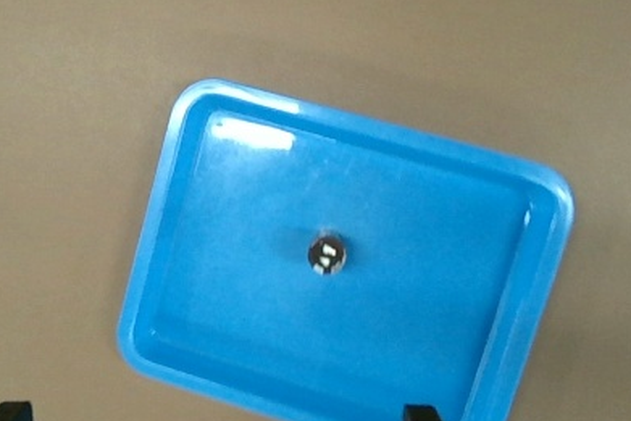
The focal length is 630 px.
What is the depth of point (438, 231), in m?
0.529
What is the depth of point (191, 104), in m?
0.521
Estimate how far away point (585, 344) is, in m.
0.523
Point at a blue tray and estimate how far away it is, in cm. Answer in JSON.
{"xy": [451, 228], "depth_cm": 52.8}
